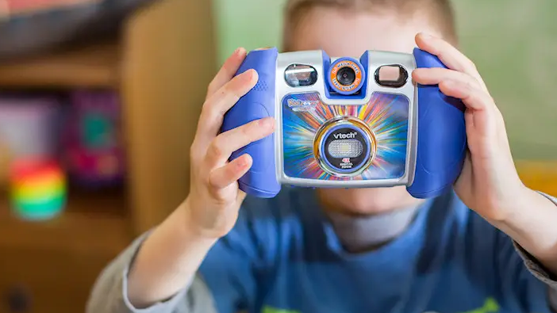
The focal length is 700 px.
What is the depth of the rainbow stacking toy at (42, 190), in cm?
90.2
